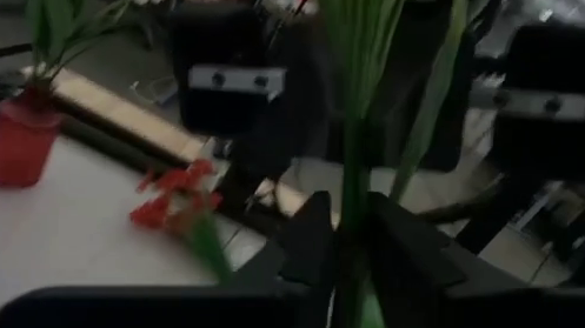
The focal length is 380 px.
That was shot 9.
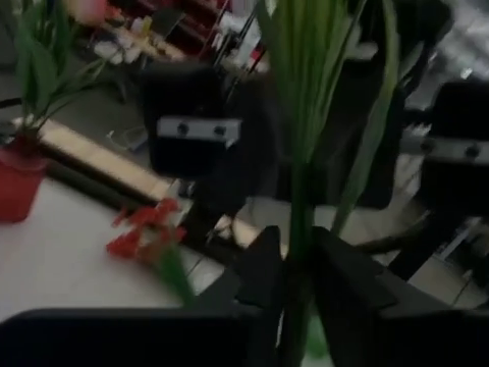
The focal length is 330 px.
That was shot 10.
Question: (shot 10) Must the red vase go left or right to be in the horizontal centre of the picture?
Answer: Right

